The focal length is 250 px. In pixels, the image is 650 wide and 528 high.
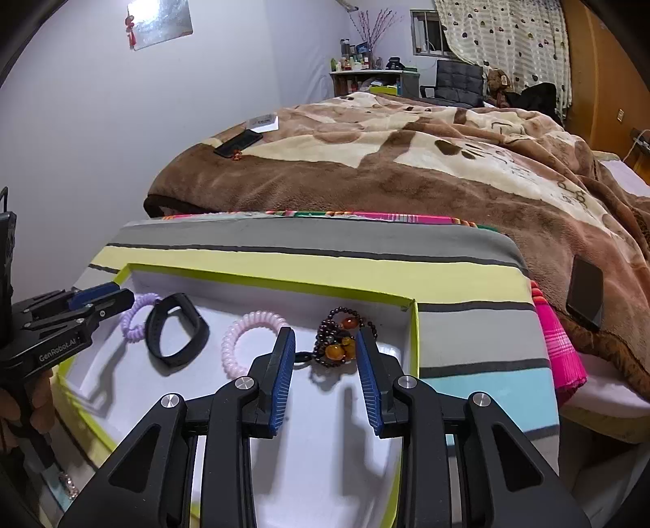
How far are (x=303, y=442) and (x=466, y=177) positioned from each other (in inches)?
21.68

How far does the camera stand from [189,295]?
198 millimetres

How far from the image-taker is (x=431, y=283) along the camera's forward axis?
0.187m

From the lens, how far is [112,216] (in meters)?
1.016

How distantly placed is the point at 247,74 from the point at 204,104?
40.6 cm

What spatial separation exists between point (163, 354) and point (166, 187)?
0.652 m

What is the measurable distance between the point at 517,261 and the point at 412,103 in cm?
134.8

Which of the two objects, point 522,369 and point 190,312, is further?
point 190,312

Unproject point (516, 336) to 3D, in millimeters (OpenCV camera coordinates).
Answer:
(140, 47, 137)

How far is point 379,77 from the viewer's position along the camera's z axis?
1.748 meters

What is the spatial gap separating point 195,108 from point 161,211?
34.80 inches

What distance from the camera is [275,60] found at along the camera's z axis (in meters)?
1.363

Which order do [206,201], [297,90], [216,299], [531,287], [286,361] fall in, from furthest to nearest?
[297,90] → [206,201] → [531,287] → [216,299] → [286,361]

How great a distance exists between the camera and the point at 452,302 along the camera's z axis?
170 millimetres

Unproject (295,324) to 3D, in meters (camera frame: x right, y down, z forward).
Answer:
(-0.020, 0.036, 0.172)

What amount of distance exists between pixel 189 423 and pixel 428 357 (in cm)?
13.9

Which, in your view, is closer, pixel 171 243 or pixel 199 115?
pixel 171 243

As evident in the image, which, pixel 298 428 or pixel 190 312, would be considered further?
pixel 190 312

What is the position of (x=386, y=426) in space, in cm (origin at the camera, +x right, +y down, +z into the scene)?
(1.9, 4.7, 6.4)

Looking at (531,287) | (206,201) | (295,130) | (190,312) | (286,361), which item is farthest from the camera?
(295,130)

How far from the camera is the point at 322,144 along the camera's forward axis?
0.621 metres

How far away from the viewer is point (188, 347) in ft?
0.504

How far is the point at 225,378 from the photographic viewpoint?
0.148 meters
